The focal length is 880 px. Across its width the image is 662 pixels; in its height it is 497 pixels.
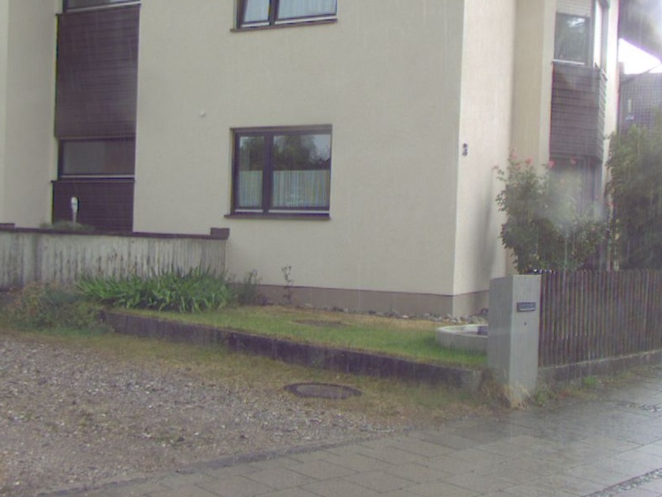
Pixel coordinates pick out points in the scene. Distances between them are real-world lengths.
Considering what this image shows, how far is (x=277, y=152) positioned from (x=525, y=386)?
27.9 ft

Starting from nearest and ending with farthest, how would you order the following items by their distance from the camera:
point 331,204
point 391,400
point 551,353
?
point 391,400, point 551,353, point 331,204

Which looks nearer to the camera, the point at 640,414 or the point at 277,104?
the point at 640,414

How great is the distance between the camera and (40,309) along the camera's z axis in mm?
11014

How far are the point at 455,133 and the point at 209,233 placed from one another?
397cm

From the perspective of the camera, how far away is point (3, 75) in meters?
14.5

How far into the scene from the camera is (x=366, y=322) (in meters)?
11.0

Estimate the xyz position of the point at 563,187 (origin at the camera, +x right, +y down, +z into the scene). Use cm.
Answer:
(355, -92, 1408)

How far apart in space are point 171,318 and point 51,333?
147 cm

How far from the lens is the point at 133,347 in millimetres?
9542

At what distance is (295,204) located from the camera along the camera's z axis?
16.1 m

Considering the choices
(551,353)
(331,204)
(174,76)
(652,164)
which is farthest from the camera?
(652,164)

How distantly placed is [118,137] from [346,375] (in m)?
8.32

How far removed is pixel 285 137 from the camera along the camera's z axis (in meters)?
16.7

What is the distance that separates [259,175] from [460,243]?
3.48 meters

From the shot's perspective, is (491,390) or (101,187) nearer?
(491,390)

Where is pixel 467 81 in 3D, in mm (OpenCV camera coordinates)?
(1941, -2323, 13025)

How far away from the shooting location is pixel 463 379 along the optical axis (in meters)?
8.27

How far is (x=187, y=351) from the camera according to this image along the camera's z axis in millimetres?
9440

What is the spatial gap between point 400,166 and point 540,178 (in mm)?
2480

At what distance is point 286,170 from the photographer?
14081mm

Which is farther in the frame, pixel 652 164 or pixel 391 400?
pixel 652 164

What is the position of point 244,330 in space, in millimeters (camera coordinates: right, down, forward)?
(-962, 873, 9641)
